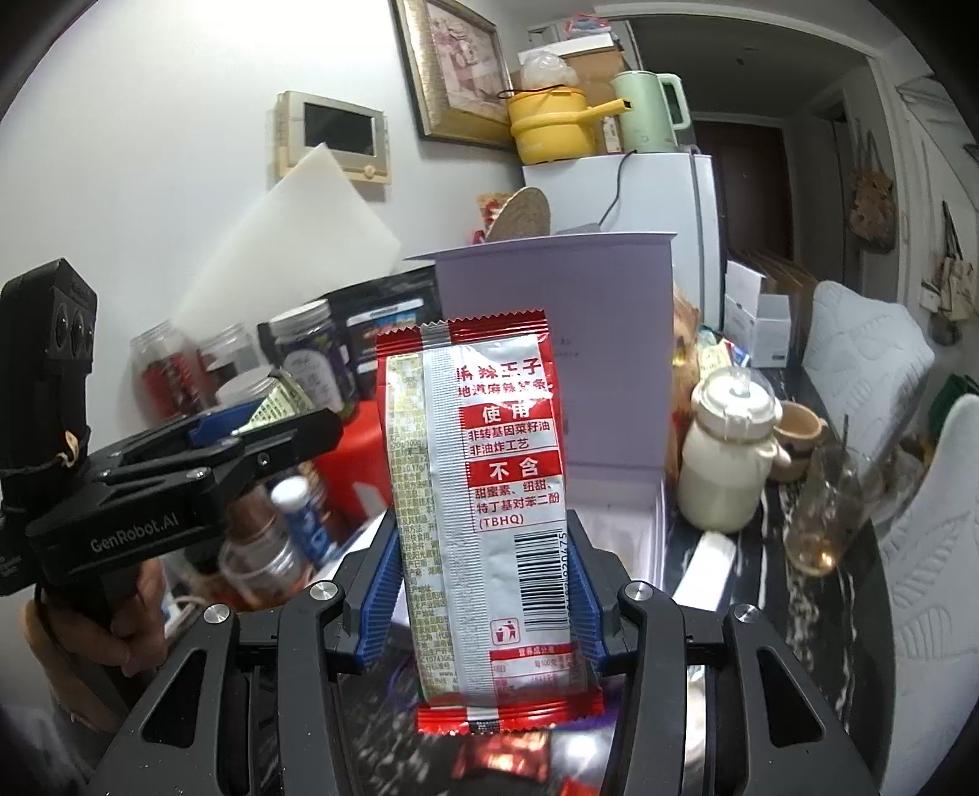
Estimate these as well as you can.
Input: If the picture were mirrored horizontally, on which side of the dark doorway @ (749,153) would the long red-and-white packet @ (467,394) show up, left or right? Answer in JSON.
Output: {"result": "right"}
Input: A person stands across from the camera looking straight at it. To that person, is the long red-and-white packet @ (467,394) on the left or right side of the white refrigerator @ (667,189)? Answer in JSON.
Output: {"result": "right"}
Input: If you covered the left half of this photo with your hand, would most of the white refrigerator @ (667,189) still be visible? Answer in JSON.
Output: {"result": "yes"}
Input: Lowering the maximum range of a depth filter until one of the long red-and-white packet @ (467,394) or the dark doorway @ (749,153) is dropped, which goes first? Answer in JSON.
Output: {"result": "the dark doorway"}
